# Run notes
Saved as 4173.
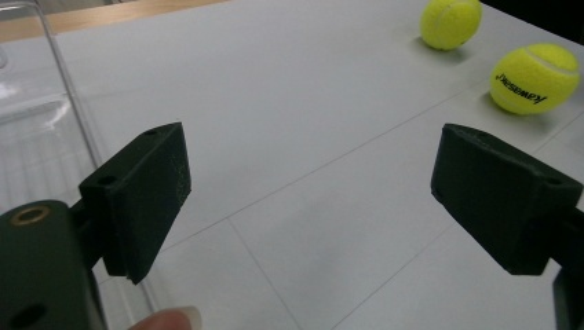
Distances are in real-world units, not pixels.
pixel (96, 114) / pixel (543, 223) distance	29.1 cm
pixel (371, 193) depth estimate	22.3 cm
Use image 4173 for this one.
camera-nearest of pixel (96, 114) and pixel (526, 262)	pixel (526, 262)
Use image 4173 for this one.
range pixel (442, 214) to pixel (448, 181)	14.3 cm
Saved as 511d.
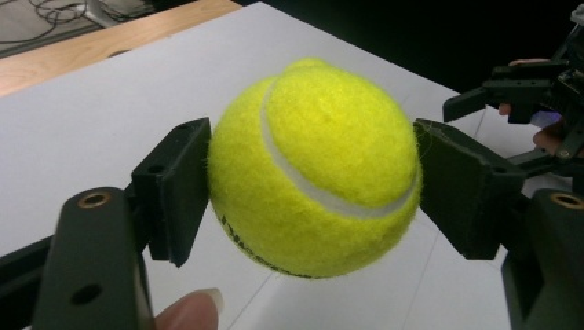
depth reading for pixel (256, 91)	7.5 cm
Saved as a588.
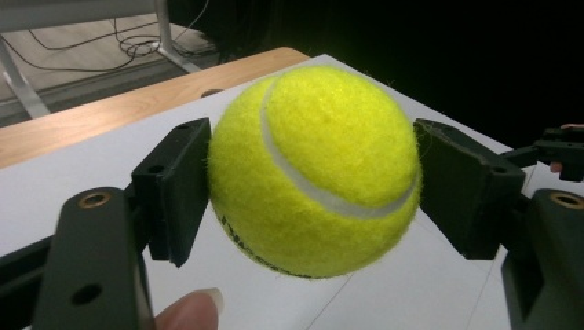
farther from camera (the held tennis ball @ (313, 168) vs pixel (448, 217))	pixel (448, 217)
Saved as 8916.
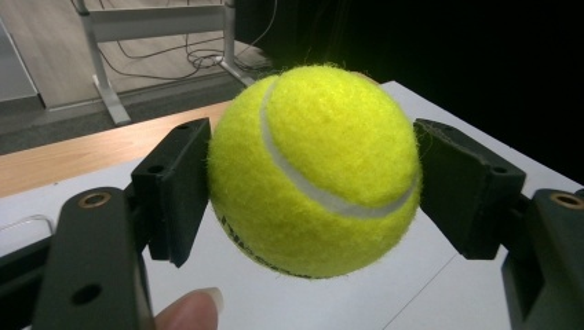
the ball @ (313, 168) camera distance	6.4 cm
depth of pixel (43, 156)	36.5 cm
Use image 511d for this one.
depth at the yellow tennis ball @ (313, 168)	6.3 cm
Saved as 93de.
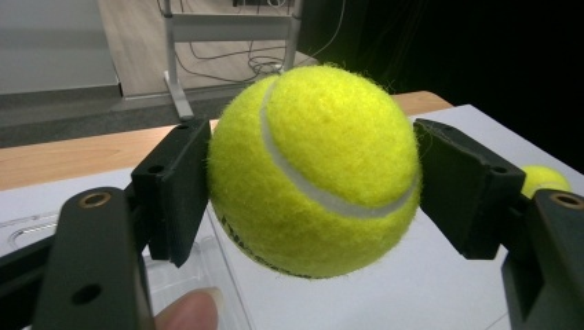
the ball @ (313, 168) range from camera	6.4 cm
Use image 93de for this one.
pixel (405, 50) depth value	150.8 cm
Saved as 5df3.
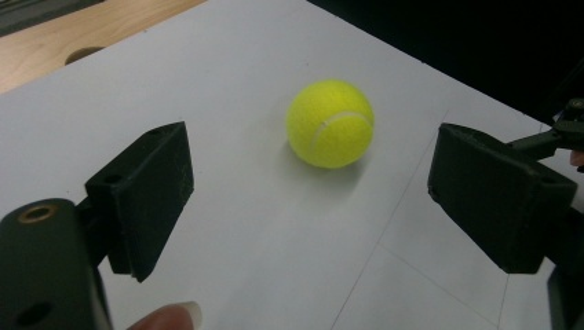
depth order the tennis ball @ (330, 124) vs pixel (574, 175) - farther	pixel (574, 175)
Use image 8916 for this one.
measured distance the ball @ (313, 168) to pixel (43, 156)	43.2 cm
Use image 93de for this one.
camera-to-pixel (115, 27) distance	234.5 cm
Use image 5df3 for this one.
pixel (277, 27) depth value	35.4 cm
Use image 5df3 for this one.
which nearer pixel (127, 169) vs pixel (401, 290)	pixel (127, 169)
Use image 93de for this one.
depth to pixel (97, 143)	38.9 cm
